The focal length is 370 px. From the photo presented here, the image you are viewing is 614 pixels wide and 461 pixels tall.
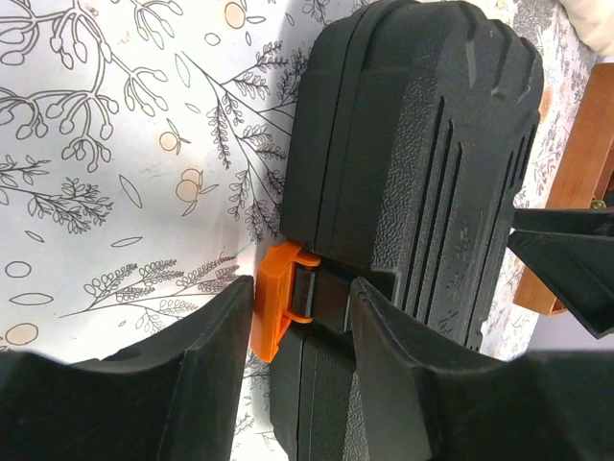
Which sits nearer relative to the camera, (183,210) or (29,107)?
(29,107)

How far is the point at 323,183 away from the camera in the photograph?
0.524 ft

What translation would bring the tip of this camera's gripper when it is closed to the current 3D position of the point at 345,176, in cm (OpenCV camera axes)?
(1.9, -4.3, 0.4)

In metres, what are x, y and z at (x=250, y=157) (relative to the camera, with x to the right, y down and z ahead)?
(-0.026, -0.034, 0.164)

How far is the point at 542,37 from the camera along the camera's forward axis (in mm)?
355

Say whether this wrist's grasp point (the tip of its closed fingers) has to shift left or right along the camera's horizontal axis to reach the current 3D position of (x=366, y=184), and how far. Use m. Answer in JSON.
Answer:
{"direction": "right", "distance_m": 0.026}

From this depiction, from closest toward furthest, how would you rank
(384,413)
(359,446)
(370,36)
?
1. (384,413)
2. (370,36)
3. (359,446)

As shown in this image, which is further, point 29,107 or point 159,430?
point 29,107

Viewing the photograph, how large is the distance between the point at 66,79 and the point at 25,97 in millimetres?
12

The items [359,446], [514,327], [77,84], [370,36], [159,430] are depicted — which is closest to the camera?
[159,430]

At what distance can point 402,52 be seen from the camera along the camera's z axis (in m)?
0.14

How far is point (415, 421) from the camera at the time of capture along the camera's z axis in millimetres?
64

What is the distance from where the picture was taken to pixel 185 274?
15.8cm

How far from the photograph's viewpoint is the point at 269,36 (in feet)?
0.51

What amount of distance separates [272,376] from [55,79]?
0.17 m

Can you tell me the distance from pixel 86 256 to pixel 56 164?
3.2 cm

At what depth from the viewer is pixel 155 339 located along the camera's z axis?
0.08 metres

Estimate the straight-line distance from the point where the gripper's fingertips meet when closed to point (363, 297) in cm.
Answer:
3.6

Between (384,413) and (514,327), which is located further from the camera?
(514,327)

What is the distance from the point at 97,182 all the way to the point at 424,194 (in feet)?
0.40

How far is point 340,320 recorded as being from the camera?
0.16 metres

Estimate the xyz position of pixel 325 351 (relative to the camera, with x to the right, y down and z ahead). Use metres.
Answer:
(0.007, 0.054, 0.173)

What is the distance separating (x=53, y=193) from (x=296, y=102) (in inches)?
4.13

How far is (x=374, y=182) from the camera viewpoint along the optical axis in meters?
0.14

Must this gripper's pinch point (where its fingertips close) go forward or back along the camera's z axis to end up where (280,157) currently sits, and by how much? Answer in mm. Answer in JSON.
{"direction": "forward", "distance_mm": 27}

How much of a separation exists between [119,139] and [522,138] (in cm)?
20.4

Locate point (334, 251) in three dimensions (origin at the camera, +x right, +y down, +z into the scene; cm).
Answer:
(1.0, 0.7, 15.6)
